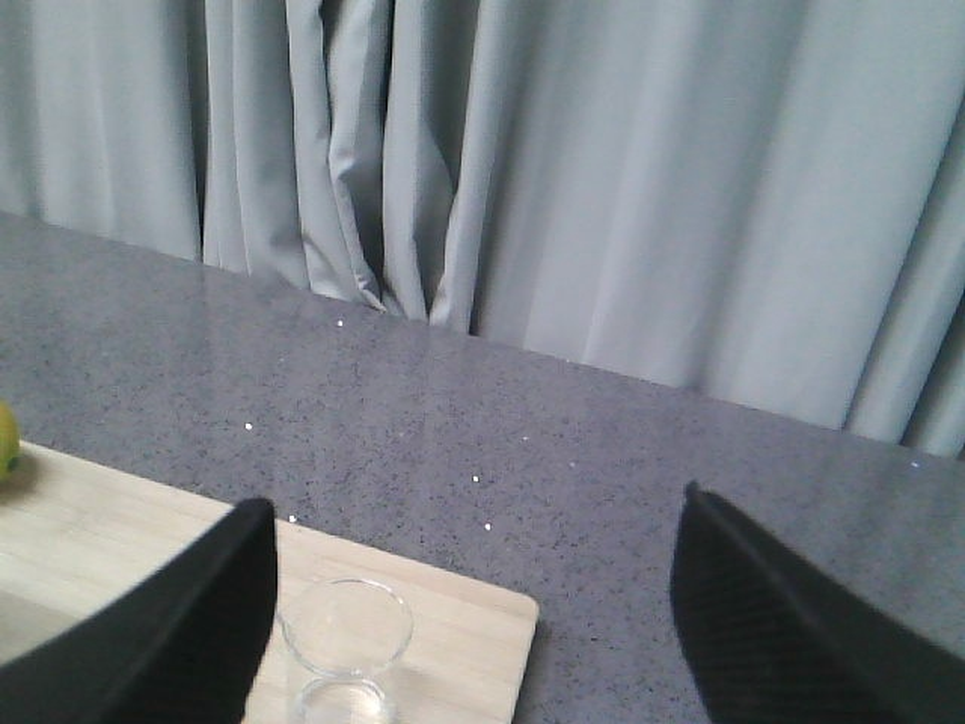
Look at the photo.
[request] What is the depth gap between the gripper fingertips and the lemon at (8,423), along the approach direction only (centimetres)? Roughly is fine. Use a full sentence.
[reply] The gripper's remaining advance to be level with the lemon at (8,423) is 26 centimetres.
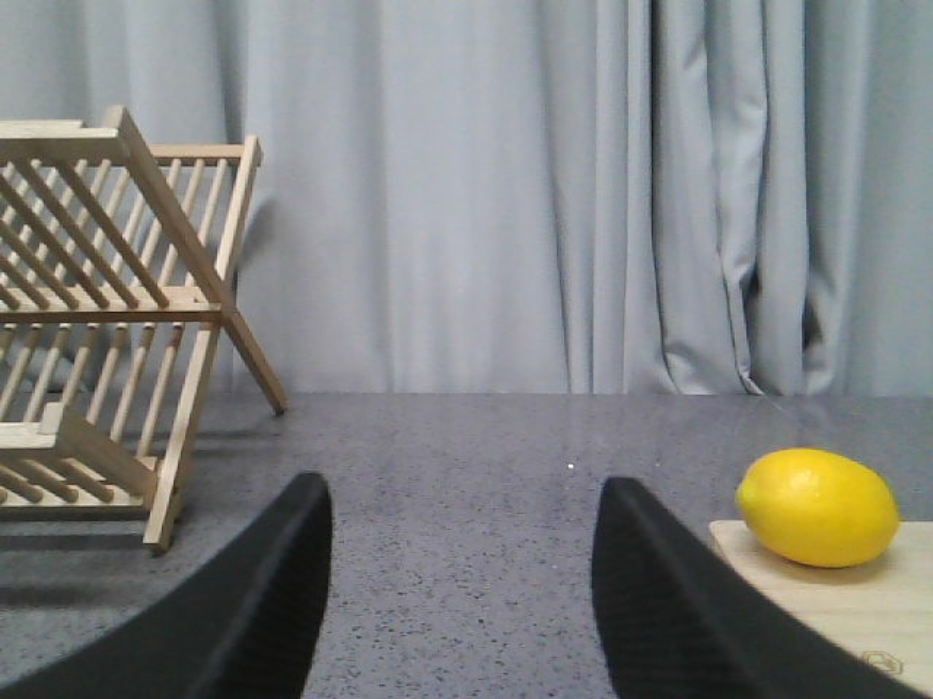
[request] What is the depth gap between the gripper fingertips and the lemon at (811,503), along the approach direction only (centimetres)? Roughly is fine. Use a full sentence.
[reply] The gripper's remaining advance to be level with the lemon at (811,503) is 23 centimetres.
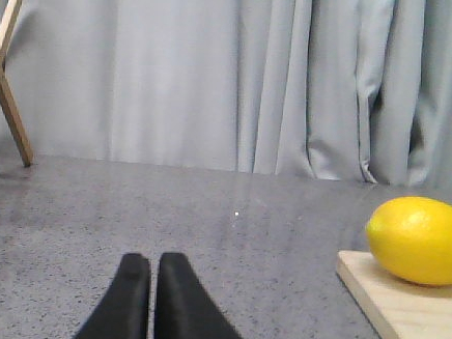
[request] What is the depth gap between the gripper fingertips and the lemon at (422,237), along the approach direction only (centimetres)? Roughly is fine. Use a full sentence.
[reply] The gripper's remaining advance to be level with the lemon at (422,237) is 22 centimetres.
